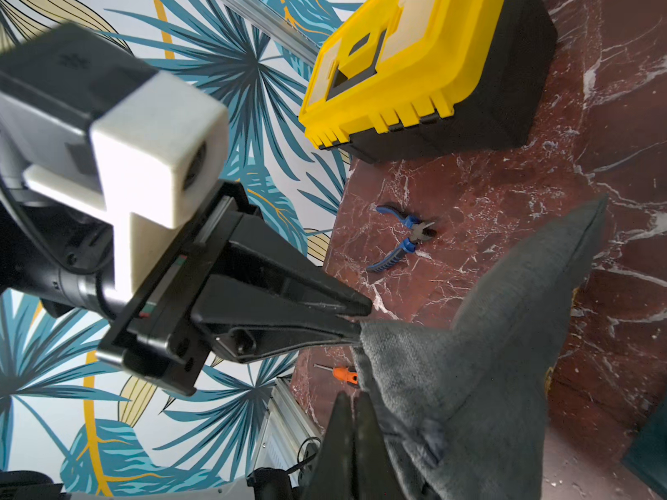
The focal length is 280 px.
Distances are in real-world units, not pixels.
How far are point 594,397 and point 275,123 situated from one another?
683mm

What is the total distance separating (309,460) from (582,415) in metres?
0.412

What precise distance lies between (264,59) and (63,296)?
635mm

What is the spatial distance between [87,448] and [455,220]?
75.4 centimetres

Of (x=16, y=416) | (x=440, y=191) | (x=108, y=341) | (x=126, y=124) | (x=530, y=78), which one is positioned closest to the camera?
(x=126, y=124)

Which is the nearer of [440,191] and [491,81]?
[491,81]

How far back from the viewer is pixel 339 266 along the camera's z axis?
24.02 inches

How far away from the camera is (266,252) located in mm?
145

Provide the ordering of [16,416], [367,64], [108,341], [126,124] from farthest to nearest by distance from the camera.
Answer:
[16,416] → [367,64] → [108,341] → [126,124]

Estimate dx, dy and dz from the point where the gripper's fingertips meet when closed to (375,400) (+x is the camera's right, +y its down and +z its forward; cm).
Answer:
(0.9, 0.2, 0.8)

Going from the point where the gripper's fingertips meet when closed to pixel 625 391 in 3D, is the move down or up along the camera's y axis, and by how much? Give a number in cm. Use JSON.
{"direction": "down", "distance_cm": 5.7}

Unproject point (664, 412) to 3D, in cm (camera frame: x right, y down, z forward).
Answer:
(21.3, 9.7, 16.9)

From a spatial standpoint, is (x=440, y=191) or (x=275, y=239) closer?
(x=275, y=239)

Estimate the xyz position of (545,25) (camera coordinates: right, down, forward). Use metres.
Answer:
(0.241, -0.238, 0.300)

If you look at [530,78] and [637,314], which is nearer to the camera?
[637,314]

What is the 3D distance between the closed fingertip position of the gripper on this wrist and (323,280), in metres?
0.063

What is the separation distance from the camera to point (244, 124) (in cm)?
62.6

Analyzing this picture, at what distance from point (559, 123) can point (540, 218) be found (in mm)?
106

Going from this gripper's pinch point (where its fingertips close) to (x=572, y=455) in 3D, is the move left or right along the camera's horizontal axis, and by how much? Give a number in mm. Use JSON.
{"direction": "right", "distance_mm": 199}

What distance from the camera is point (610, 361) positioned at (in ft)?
0.733

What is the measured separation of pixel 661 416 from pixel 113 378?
2.463ft

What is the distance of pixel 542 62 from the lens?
1.024 feet

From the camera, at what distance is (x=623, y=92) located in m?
0.257

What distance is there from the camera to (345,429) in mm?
77

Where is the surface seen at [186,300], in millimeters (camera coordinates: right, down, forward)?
(-64, 20, 128)

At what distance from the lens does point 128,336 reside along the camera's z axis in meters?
0.123

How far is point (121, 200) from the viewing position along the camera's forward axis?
0.290ft
